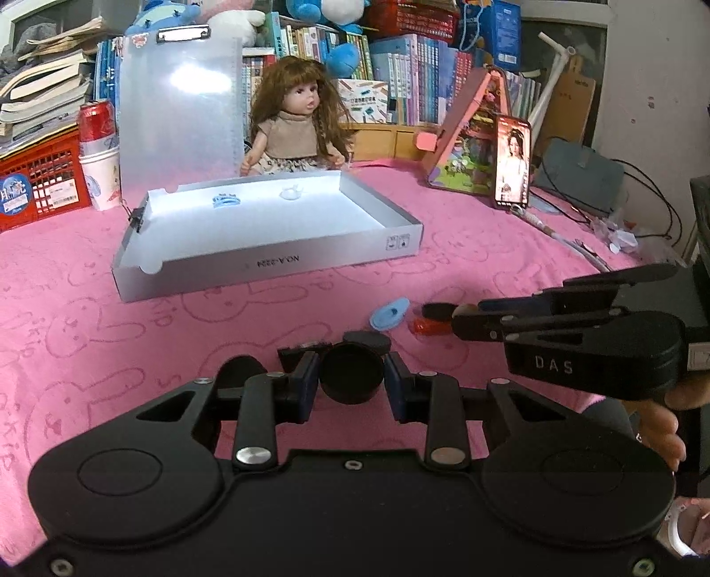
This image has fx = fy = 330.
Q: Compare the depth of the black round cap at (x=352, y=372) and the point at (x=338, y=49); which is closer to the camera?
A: The black round cap at (x=352, y=372).
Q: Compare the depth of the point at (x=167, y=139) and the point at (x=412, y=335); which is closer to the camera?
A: The point at (x=412, y=335).
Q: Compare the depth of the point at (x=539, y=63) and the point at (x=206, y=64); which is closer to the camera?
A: The point at (x=206, y=64).
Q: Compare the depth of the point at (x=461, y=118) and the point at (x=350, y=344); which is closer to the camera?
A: The point at (x=350, y=344).
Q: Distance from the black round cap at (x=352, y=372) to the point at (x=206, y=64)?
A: 22.5 in.
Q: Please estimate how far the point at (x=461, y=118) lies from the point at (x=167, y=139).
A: 20.1 in.
